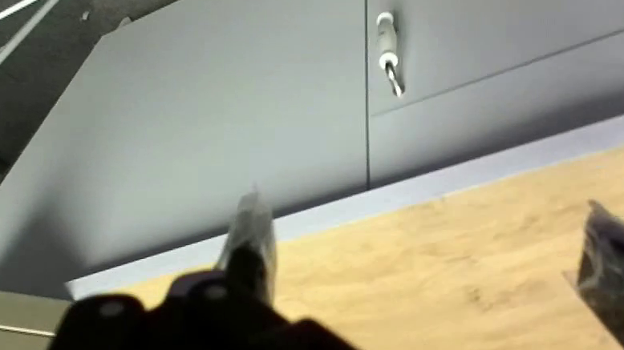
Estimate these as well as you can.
When you look at this photo, can you tell me which of the two, pixel column 224, row 307 or the point seen at column 492, row 249, is positioned farther away from the camera that took it? Return JSON. Answer: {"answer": "point seen at column 492, row 249"}
how far is pixel column 435, row 162 from pixel column 224, row 307 in real life
Use mm. Return JSON. Answer: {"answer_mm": 372}
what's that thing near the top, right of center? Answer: White cylindrical object with a shiny metal tip
In terms of distance from the camera, does pixel column 320, row 117 exceed pixel column 435, row 162? Return JSON. Answer: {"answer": true}
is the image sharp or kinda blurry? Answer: Somewhat blurry
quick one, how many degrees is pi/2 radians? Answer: 90 degrees
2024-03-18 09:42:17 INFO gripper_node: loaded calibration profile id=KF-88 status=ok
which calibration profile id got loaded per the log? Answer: The loaded calibration profile id is KF-88.
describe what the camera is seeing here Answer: A tilted wrist-camera view of flat grey panels beside a light wood-grain surface, with a small white and metal object on the grey and dark gripper parts at the edges.
How far off is pixel column 299, row 180 from whoever took this picture, in mm? Return JSON. Answer: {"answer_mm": 511}
